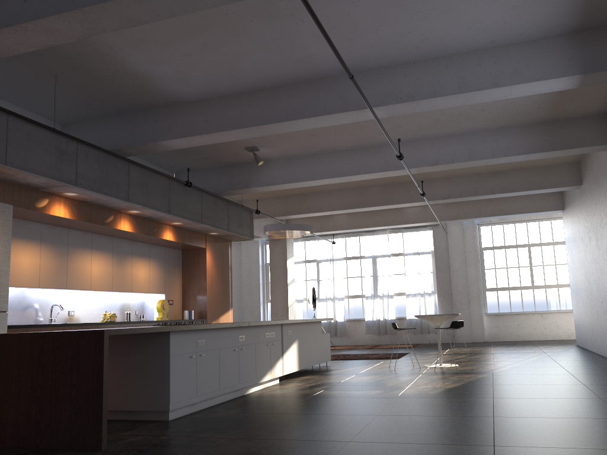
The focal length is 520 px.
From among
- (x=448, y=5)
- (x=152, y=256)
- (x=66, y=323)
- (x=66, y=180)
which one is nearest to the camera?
(x=448, y=5)

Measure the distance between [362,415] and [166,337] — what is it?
2153mm

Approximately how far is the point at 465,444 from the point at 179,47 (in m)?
4.84

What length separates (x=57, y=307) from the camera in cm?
773

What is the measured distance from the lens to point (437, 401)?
230 inches

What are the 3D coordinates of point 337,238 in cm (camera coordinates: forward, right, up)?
(1823, 41, 2)

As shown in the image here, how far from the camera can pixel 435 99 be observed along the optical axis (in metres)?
6.20

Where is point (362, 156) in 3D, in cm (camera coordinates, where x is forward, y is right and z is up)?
(940, 65, 147)

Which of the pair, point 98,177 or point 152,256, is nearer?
point 98,177

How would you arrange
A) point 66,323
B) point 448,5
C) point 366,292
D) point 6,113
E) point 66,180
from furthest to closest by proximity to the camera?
point 366,292, point 66,323, point 66,180, point 6,113, point 448,5

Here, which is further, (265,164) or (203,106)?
(265,164)

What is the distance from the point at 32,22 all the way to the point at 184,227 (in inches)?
219

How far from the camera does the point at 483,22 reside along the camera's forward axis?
5494mm

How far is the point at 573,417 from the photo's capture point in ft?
15.4

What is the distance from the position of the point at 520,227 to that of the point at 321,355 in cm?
955

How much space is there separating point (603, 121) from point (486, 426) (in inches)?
233

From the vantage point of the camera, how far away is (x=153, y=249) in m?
9.67

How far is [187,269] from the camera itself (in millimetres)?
10484

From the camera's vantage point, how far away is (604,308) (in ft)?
32.2

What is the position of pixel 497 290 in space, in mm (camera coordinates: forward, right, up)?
(16729, 5457, -1627)

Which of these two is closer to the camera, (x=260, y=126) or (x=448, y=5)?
(x=448, y=5)

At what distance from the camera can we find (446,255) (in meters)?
17.1

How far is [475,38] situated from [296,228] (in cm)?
523
